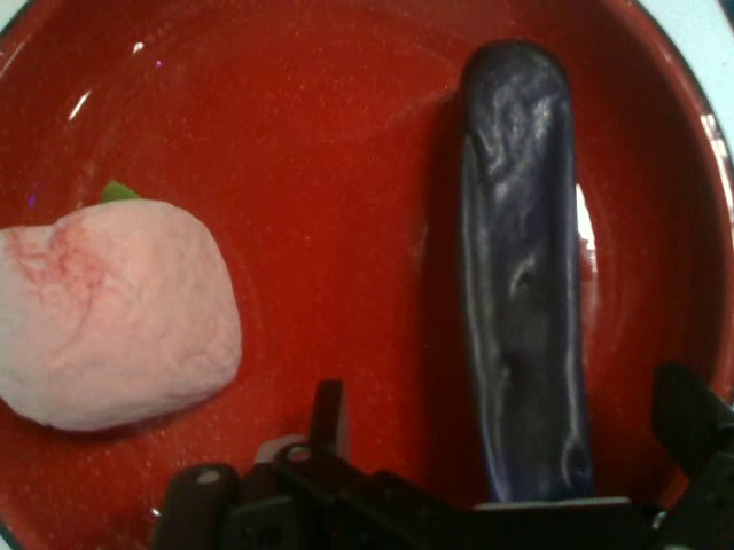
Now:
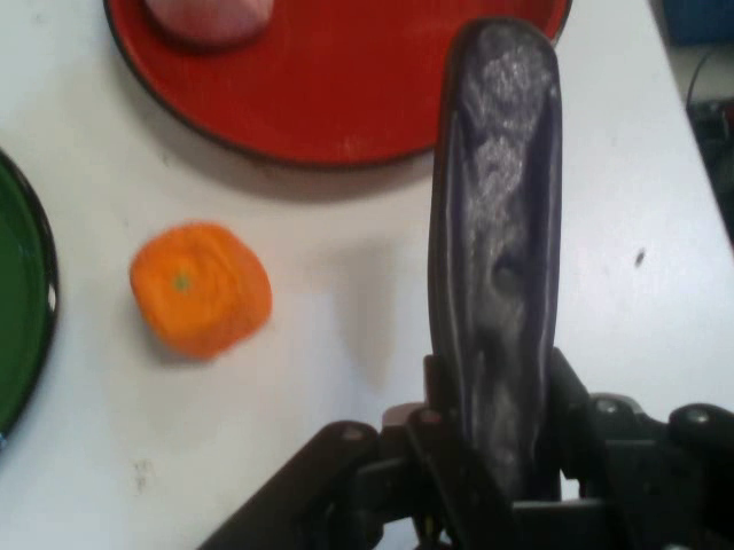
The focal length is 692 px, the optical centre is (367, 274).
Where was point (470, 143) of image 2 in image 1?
moved
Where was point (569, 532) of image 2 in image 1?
on the gripper
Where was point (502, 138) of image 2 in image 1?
moved
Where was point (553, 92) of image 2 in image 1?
moved
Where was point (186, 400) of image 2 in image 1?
out of view
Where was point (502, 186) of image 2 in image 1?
moved
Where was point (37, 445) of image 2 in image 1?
out of view
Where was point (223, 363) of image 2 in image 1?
out of view
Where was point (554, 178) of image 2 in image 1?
moved
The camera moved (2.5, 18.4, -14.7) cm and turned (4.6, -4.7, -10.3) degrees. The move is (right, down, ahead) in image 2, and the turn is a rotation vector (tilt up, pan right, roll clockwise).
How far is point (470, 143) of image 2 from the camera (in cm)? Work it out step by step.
Match in image 1: it moved, so can't triangulate
Depth ≈ 17.6 cm
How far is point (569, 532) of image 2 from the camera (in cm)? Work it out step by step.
Match in image 1: it moves with the camera, so can't triangulate
Depth ≈ 10.7 cm
